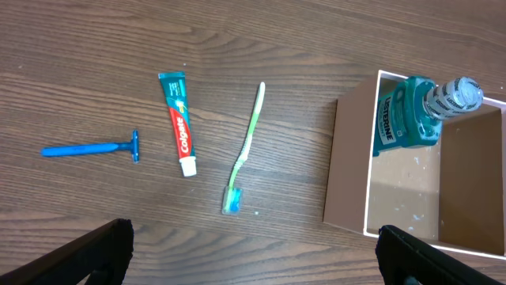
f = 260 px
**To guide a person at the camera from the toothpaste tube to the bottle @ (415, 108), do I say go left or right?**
Right.

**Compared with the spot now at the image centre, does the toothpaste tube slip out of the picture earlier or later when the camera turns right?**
Earlier.

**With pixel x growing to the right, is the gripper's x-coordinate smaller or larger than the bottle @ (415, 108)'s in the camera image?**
Smaller.

